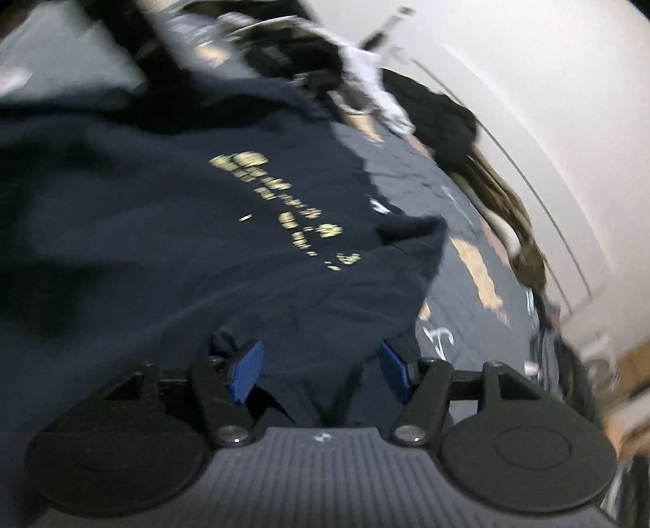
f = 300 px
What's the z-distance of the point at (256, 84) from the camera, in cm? About 29.3 cm
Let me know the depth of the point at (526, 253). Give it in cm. About 108.5 cm
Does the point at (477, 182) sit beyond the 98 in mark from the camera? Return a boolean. False
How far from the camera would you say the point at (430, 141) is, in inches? About 44.7 in
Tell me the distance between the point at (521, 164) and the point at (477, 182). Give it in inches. About 17.1 in
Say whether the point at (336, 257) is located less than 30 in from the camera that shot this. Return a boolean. True
